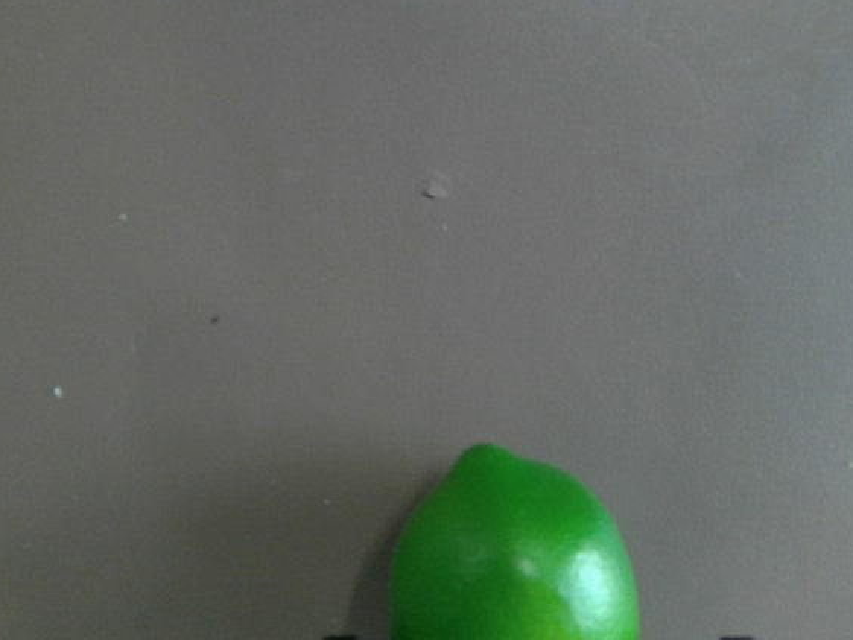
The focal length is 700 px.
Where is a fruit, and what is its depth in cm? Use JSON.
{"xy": [511, 555], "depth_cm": 13.1}
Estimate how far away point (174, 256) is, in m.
0.169
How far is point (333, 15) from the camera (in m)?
0.169
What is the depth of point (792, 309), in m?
0.180
